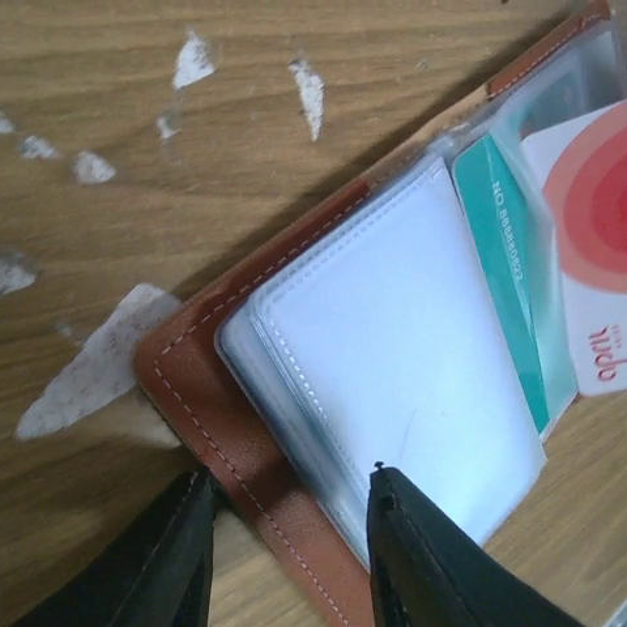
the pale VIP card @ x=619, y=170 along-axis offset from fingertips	5.2 cm
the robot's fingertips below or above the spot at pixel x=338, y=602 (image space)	above
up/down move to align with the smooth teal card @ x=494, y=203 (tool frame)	4.5 cm up
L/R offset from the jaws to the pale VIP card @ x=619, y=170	7.8 cm to the right
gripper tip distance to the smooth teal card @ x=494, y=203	8.1 cm
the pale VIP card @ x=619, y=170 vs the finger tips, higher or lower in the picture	higher
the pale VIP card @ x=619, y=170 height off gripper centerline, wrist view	5.2 cm up
